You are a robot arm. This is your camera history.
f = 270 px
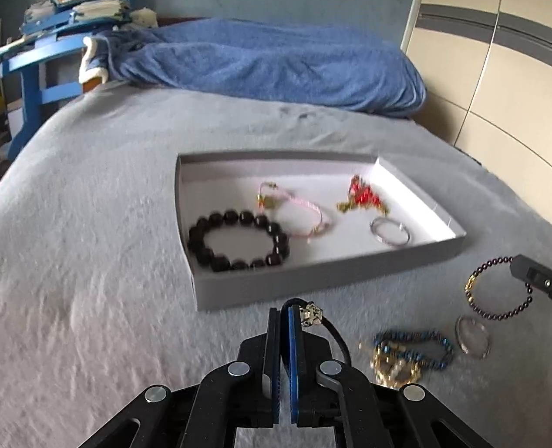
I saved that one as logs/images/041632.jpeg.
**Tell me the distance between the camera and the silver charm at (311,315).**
126 mm

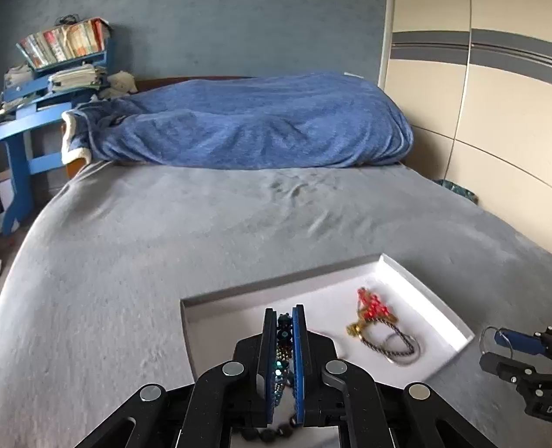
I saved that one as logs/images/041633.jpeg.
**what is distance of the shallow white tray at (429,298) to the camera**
303 mm

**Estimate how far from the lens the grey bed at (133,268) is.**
364 mm

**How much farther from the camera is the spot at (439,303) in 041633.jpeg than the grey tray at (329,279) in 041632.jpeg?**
91 mm

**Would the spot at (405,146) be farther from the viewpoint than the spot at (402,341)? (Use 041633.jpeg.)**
yes

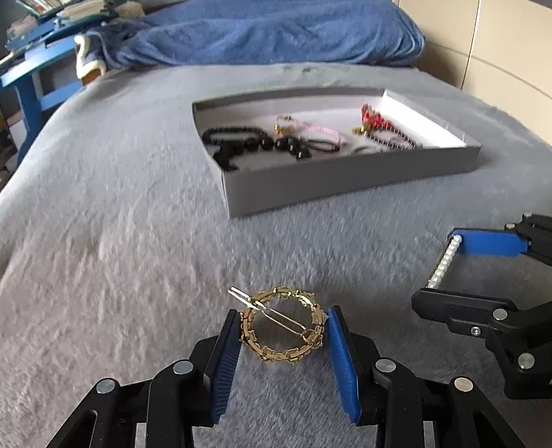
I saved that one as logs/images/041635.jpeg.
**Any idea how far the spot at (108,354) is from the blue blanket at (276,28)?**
1068 mm

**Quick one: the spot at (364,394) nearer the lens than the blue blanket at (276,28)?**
yes

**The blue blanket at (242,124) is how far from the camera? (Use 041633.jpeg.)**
918 mm

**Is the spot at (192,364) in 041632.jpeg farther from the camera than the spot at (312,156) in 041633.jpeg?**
no

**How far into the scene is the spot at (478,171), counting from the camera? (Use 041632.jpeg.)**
651 mm

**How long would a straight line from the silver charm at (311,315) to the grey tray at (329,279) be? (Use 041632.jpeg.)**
74 mm

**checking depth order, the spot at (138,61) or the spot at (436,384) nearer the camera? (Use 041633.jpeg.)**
the spot at (436,384)

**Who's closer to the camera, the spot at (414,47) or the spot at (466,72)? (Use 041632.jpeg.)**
the spot at (466,72)

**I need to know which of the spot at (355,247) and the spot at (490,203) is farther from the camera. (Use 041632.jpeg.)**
the spot at (490,203)

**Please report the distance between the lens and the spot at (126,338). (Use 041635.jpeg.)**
114 mm

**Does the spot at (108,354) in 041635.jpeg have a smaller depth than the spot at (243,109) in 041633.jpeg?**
yes

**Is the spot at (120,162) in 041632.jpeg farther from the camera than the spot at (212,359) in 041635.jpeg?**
yes

